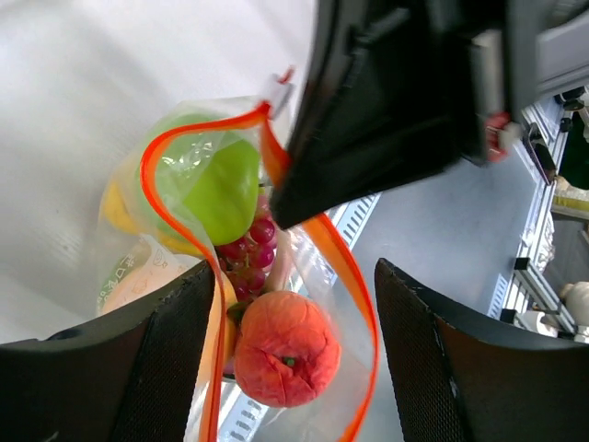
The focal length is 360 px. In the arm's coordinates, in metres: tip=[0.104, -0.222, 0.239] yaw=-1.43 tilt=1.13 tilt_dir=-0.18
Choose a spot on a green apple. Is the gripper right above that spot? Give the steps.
Green apple: pixel (216, 189)
Where the gripper would land: (161, 274)
Error right in the picture ≈ -0.010 m, ignoring height (the point only appears right of the landing spot because of the viewpoint)
Error up in the picture ≈ 0.045 m
Picture right, in the arm's axes = (cos(yaw), sin(yaw)) = (cos(-1.43), sin(-1.43)) = (0.140, -0.990)
Picture up, in the arm's axes = (-sin(yaw), cos(yaw)) = (0.990, 0.140)
Move = error right · picture right + error up · picture up = -0.010 · (0.140, -0.990) + 0.045 · (0.990, 0.140) = (0.043, 0.016) m
Target = tip + move = (0.104, -0.222) + (0.043, 0.016) = (0.147, -0.206) m
Distance to move = √(0.043² + 0.016²) = 0.046 m
Lined up (within 0.02 m)? 0.046 ≥ 0.02, so no
